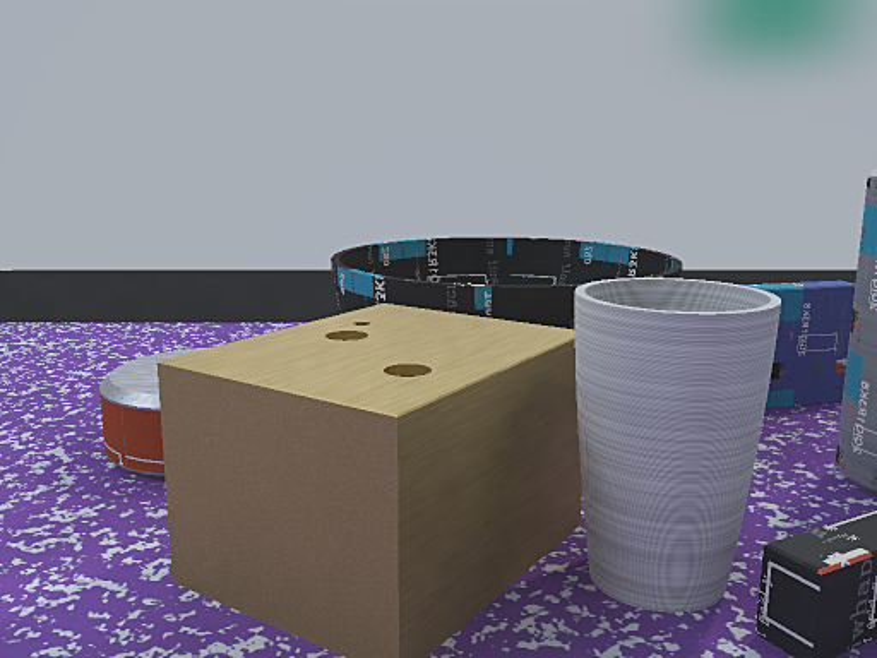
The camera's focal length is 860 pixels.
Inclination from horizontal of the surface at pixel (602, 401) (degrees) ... 85
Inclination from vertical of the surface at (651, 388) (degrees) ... 3
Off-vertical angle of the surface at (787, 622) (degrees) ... 0
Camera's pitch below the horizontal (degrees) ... 13
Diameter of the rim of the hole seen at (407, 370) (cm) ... 1.3
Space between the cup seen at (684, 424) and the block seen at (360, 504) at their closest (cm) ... 0.7
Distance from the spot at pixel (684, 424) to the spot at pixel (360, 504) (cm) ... 8.7
